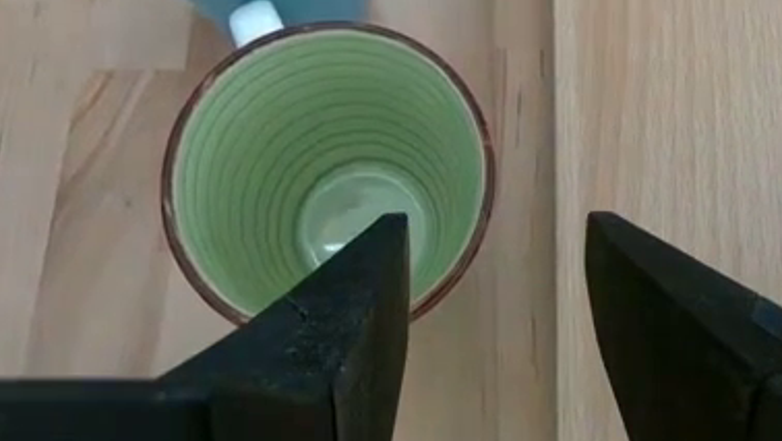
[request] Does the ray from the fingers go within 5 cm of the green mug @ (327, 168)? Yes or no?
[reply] No.
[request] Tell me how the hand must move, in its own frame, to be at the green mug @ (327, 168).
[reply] 5.5 cm to the left, 5.1 cm down, 13.8 cm forward.
